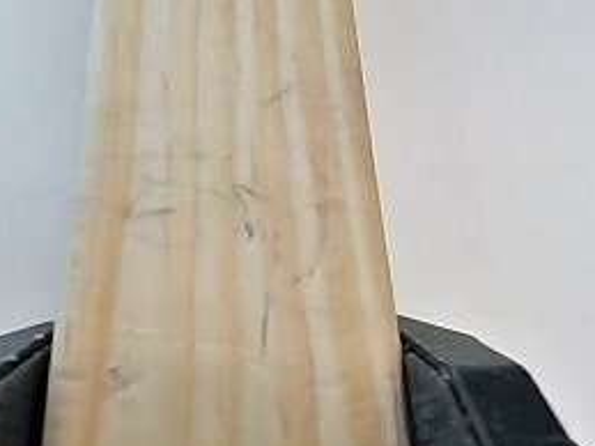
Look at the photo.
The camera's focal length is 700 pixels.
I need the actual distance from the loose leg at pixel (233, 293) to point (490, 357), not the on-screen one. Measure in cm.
3.0
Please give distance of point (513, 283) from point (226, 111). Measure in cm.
5.4
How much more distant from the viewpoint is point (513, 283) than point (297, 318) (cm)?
3.3
